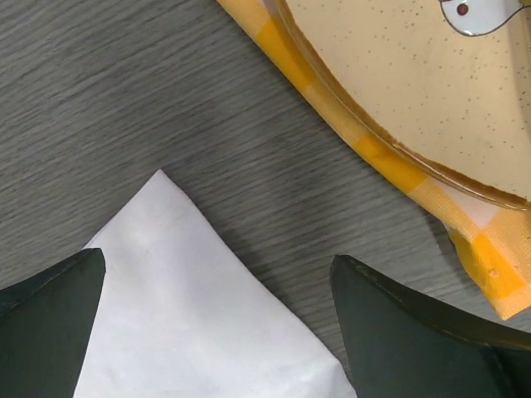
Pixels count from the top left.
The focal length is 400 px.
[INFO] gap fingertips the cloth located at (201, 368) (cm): 6.8
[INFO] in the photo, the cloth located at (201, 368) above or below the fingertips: below
